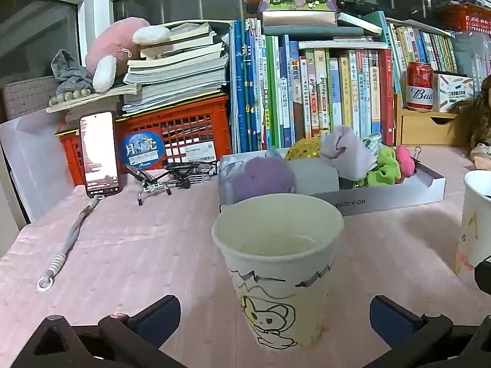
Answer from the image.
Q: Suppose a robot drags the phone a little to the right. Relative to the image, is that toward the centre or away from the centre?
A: toward the centre
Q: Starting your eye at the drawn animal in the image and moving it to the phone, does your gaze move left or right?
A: left
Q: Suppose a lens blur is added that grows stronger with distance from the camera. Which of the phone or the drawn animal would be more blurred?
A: the phone
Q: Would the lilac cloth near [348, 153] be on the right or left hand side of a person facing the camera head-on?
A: left
